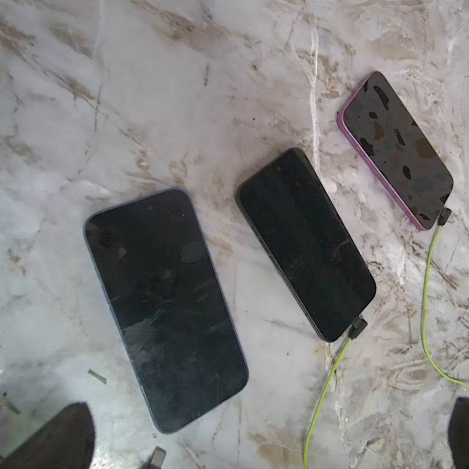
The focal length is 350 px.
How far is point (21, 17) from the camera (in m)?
0.22
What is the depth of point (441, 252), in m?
0.37
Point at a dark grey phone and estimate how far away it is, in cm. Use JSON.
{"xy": [143, 238], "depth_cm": 23.3}
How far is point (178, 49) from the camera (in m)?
0.26
